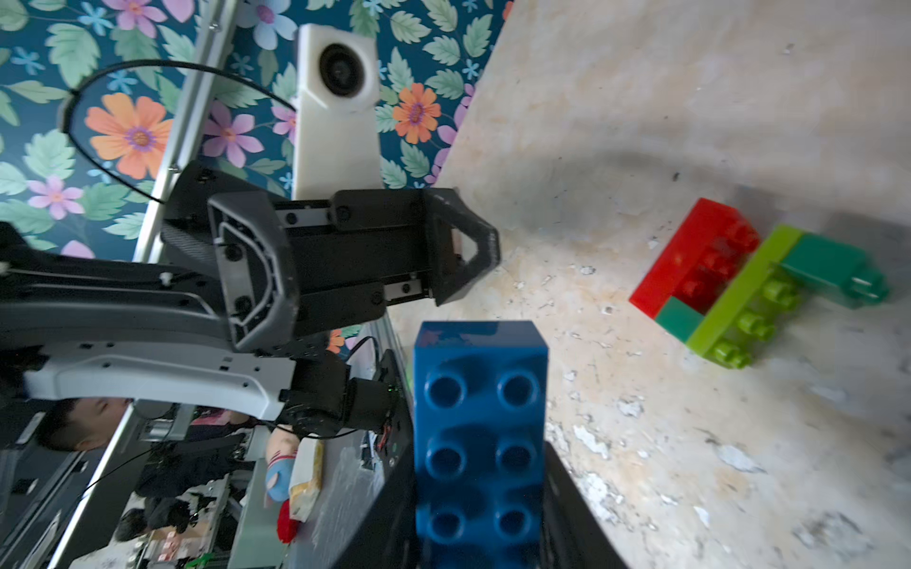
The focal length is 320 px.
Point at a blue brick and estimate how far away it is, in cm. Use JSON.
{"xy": [482, 532], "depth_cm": 7.4}
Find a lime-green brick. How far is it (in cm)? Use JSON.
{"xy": [760, 295], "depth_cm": 14.1}
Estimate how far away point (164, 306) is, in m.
0.237
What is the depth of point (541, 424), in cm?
7.3
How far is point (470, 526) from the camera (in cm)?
7.3
